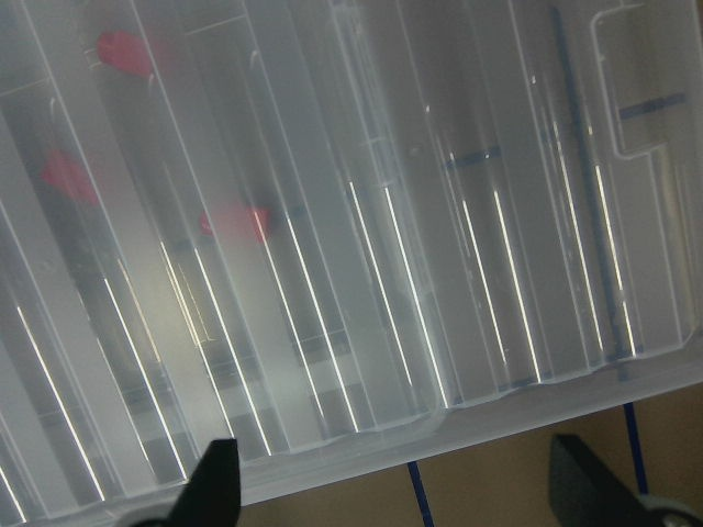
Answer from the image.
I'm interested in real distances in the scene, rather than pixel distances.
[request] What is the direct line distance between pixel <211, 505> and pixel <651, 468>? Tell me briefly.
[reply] The distance from pixel <211, 505> to pixel <651, 468> is 59.3 centimeters.
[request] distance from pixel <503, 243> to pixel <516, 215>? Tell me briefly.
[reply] The 3D distance between pixel <503, 243> and pixel <516, 215> comes to 1.9 centimeters.
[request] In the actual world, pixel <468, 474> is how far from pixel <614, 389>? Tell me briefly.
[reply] Pixel <468, 474> and pixel <614, 389> sit about 26.8 centimeters from each other.
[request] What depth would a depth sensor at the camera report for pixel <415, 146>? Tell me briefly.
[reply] The camera is separated from pixel <415, 146> by 31.6 centimeters.
